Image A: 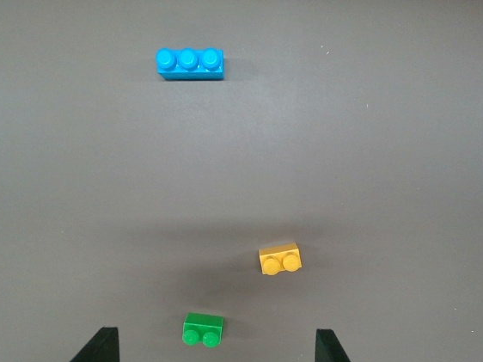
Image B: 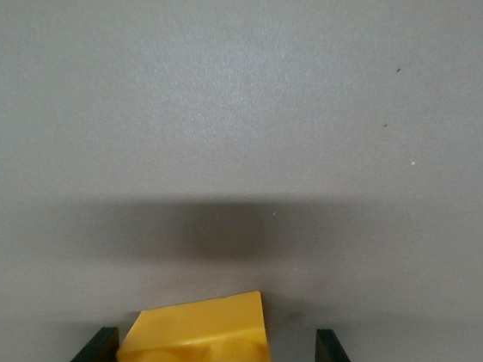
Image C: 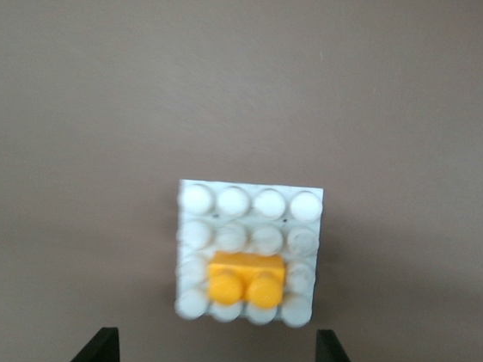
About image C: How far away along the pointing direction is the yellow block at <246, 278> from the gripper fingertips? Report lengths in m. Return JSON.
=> {"estimate_m": 0.107}
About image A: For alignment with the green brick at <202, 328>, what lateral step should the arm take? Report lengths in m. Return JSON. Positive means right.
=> {"right_m": -0.051}
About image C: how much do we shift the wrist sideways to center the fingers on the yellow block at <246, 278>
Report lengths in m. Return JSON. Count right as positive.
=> {"right_m": 0.015}
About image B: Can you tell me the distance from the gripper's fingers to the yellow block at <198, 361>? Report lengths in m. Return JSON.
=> {"estimate_m": 0.031}
